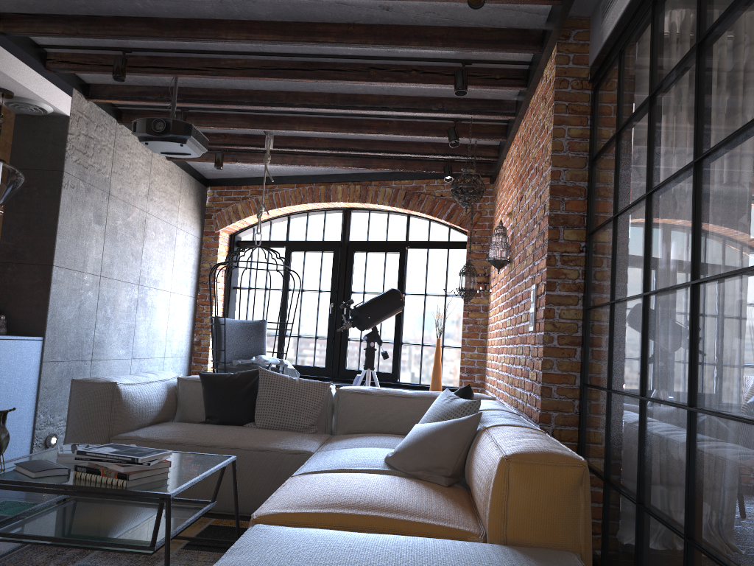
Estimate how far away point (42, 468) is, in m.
2.321
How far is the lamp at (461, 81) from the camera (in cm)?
404.9
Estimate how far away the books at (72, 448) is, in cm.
267.8
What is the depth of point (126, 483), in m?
2.317
